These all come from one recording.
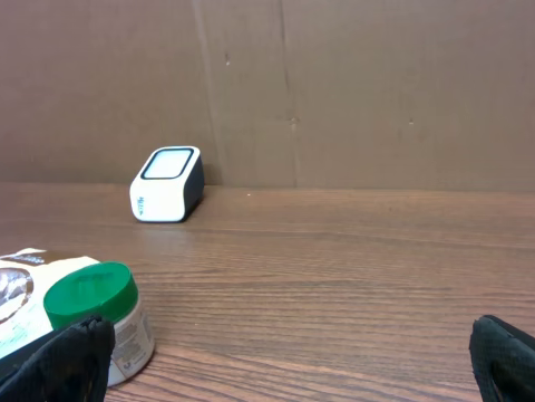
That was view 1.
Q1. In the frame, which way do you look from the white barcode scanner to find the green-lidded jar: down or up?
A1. Down.

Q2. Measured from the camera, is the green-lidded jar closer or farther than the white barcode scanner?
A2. Closer.

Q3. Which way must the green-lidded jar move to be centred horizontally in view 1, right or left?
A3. Right.

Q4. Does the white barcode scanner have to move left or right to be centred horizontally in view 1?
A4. Right.

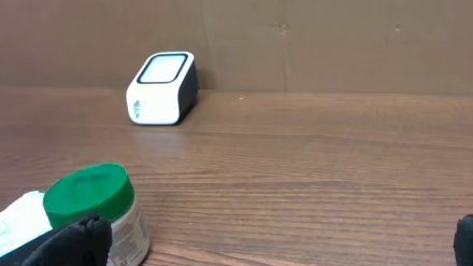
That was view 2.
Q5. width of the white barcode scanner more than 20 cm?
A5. No.

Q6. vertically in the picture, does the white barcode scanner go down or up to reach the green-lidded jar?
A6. Down.

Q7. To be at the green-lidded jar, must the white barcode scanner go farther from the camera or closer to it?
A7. Closer.

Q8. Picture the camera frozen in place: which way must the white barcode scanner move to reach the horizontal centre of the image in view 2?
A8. Right.

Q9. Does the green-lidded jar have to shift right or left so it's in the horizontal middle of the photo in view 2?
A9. Right.

